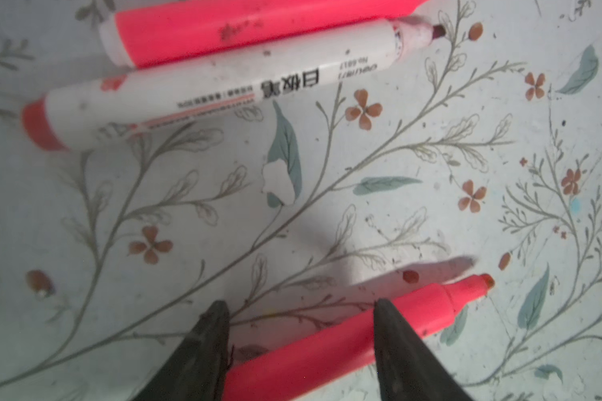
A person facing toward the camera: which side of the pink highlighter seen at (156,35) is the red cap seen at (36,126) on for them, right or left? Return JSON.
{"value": "right"}
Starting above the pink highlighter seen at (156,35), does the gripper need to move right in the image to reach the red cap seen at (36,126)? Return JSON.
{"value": "no"}
